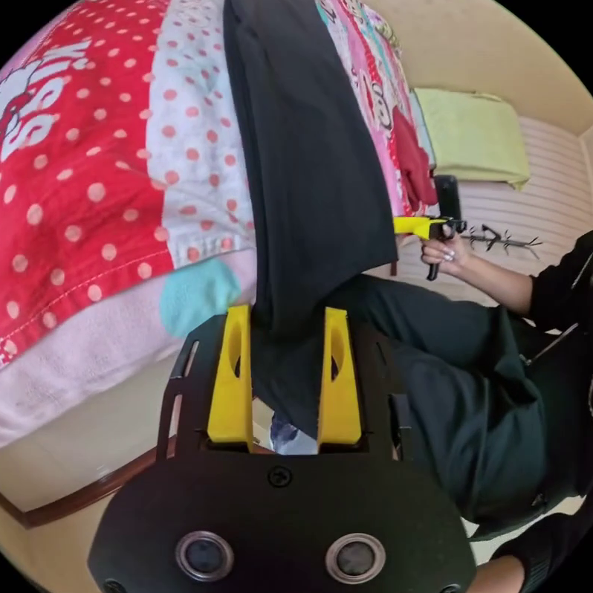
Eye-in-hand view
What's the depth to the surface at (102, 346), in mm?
76 mm
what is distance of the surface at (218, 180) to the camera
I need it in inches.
4.2 in
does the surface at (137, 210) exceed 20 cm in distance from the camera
No
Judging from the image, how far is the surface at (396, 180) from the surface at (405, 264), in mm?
2348 mm
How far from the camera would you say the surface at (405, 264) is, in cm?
245.0 cm
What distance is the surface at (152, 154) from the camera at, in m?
0.075 m
